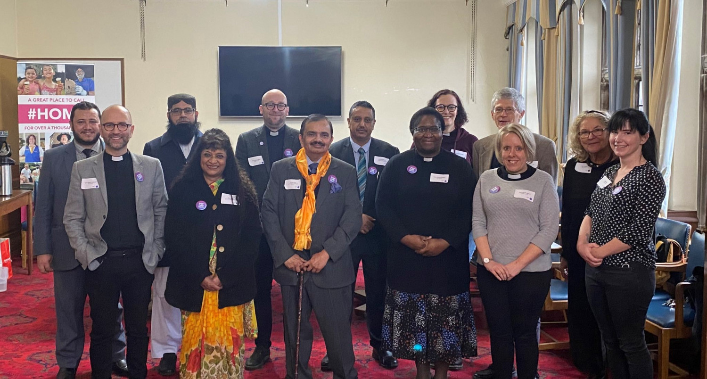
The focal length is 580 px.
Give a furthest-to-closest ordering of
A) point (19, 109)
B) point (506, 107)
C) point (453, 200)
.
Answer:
1. point (19, 109)
2. point (506, 107)
3. point (453, 200)

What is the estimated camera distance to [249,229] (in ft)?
9.86

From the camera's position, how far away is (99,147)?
134 inches

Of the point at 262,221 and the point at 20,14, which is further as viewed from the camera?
the point at 20,14

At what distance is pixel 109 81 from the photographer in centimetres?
740

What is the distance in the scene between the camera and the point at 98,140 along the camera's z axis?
3.42m

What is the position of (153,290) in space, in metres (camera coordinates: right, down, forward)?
(-1.26, 0.64, 3.70)

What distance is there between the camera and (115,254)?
2994 millimetres

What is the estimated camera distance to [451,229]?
3045 millimetres

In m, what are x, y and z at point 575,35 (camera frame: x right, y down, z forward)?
(2.17, -1.51, 5.71)

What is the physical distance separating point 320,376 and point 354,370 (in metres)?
0.40

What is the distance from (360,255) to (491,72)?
16.0 feet

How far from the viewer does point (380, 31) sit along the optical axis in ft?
24.8

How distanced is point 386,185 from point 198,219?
1.00m

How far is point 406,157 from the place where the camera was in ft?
10.4

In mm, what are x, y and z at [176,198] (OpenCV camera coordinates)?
(-902, 44, 2969)

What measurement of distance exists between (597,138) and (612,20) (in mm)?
2490

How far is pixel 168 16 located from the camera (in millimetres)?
7426

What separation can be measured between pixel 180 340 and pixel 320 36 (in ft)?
16.1

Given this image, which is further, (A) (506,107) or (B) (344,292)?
(A) (506,107)

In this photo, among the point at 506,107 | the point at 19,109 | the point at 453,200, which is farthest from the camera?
the point at 19,109

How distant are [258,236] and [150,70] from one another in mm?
5188

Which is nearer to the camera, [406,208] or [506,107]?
[406,208]
